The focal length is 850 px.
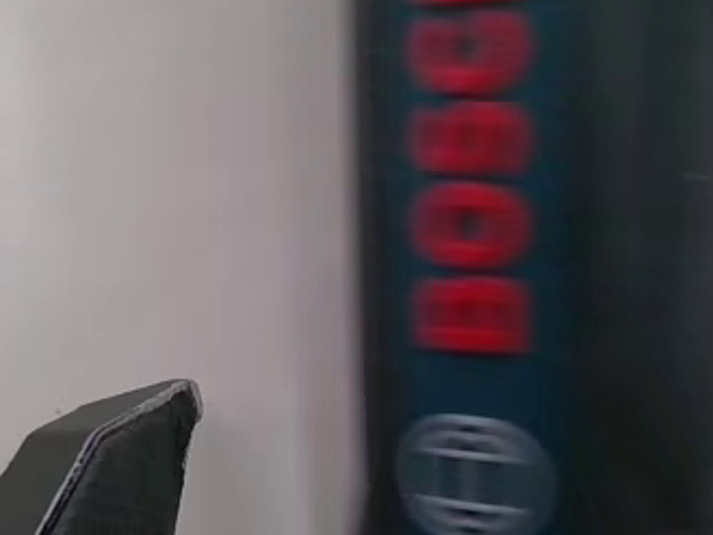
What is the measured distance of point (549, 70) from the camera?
0.069 meters

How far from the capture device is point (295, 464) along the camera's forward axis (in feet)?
0.345

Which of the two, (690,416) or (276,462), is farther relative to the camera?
(276,462)

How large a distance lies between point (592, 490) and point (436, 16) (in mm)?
43

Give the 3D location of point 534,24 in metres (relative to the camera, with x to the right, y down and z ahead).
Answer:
(0.014, -0.020, 0.069)

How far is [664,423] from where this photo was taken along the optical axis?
0.233 feet

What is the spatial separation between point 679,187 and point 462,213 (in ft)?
0.064

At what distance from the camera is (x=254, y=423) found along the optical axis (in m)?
0.106

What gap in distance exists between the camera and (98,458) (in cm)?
7.4

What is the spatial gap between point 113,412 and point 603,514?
1.85 inches

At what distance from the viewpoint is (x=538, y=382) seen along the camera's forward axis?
2.86 inches

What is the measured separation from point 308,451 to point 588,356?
0.046 metres

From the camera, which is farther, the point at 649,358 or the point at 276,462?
the point at 276,462

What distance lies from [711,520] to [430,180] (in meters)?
0.041

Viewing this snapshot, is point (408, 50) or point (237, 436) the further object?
point (237, 436)

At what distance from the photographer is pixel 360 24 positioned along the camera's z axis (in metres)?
0.080

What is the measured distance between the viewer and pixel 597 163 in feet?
0.229

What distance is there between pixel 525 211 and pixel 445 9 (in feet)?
0.060

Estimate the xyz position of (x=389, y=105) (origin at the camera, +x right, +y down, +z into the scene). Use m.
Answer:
(0.003, -0.014, 0.077)

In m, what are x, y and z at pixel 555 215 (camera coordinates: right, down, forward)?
(0.016, -0.004, 0.069)

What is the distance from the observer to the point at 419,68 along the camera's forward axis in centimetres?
7.4
